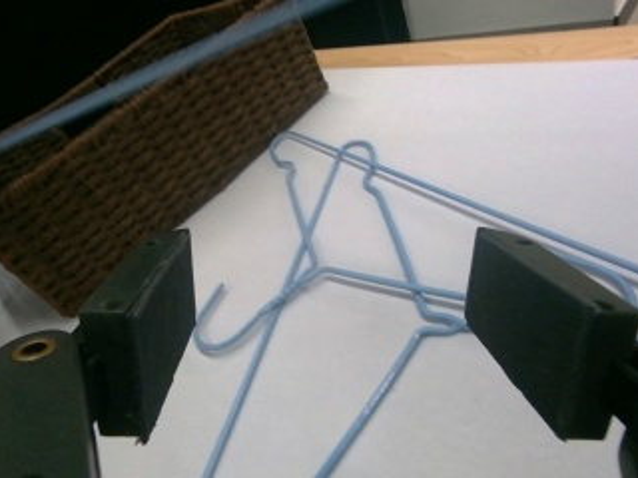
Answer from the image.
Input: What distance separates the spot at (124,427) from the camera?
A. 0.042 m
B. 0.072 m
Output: B
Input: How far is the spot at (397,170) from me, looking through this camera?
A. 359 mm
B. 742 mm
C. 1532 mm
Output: A
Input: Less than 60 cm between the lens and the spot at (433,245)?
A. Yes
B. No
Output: A
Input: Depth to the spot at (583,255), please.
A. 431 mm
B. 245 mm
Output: B
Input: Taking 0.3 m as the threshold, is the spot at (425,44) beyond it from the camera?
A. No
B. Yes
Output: B
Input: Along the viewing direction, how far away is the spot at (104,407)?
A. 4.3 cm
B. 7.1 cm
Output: B
